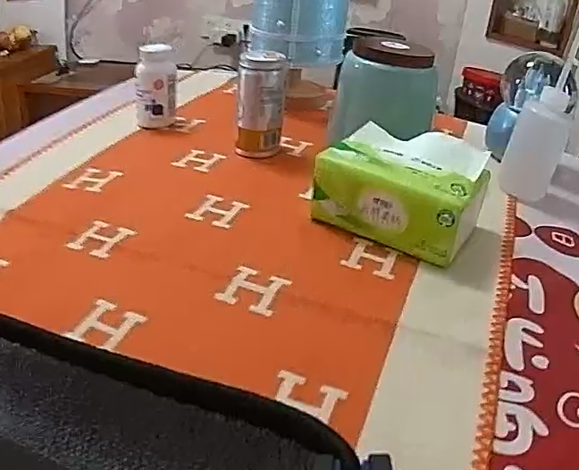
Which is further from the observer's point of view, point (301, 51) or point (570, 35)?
point (570, 35)

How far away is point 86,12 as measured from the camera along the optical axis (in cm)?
237.2

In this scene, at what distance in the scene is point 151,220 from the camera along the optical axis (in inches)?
18.93

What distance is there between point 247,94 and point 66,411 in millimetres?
468

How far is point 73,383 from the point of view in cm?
15.6

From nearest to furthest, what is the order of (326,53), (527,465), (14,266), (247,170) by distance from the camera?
(527,465) → (14,266) → (247,170) → (326,53)

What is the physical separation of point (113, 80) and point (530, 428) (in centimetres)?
222.3

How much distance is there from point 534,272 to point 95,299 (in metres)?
0.370

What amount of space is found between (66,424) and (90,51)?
2676 mm

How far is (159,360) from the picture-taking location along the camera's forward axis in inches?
13.23

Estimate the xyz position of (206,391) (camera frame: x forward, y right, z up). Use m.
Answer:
(0.135, -0.022, -0.039)

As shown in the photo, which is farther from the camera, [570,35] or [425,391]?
[570,35]

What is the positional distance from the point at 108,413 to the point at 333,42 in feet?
2.152

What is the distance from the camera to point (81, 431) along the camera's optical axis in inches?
6.08

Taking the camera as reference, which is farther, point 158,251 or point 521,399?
point 158,251

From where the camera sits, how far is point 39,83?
222.0 cm

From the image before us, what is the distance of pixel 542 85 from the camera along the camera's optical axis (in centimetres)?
56.9

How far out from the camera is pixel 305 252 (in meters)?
0.451

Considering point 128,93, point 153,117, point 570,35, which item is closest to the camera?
point 153,117

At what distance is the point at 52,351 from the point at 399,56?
46.7 cm

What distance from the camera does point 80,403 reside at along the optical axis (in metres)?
0.155

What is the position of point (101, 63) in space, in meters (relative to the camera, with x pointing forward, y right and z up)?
(2.439, -0.905, 0.841)

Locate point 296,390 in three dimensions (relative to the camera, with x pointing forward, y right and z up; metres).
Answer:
(0.321, 0.003, -0.093)
